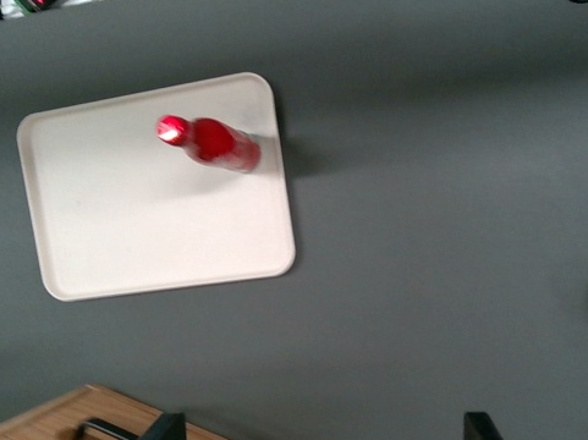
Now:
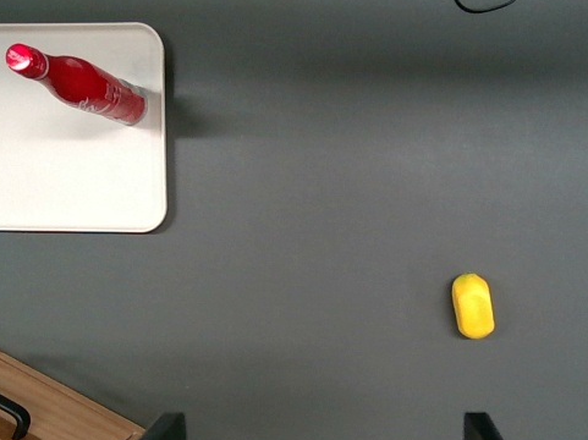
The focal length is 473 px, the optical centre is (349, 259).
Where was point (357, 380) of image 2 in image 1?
[509, 397]
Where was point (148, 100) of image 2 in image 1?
[262, 146]
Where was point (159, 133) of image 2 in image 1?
[277, 176]
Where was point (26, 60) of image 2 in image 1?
[173, 129]
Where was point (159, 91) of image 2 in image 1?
[273, 135]
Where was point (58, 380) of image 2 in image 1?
[207, 429]
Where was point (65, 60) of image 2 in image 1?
[202, 123]
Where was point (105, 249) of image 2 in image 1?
[238, 297]
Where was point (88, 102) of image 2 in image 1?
[220, 157]
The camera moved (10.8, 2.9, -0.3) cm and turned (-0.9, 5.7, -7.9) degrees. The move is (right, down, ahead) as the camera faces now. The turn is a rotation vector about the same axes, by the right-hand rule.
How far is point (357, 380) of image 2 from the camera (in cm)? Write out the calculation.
Same point in image 1: (509, 397)
Lens distortion: small
Without the rotation = (509, 397) rotated by (0.9, -5.7, 7.9) degrees = (439, 402)
Parallax in x = 439 − 357 = 82 px
Pixels from centre = 439 − 349 = 90 px
Depth = (focal length × move right − pixels from centre × move ahead) ÷ parallax = (473 × 10.8 − 90 × (-0.3)) ÷ 82 = (5108.4 − (-27)) ÷ 82 = 5135.4 ÷ 82 = 62.6 cm
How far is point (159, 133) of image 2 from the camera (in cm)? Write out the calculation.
Same point in image 1: (277, 176)
Lens distortion: small
Without the rotation = (277, 176) rotated by (0.9, -5.7, 7.9) degrees = (241, 154)
Parallax in x = 241 − 159 = 82 px
Pixels from centre = 241 − 349 = -108 px
Depth = (focal length × move right − pixels from centre × move ahead) ÷ parallax = (473 × 10.8 − (-108) × (-0.3)) ÷ 82 = (5108.4 − 32.4) ÷ 82 = 5076 ÷ 82 = 61.9 cm
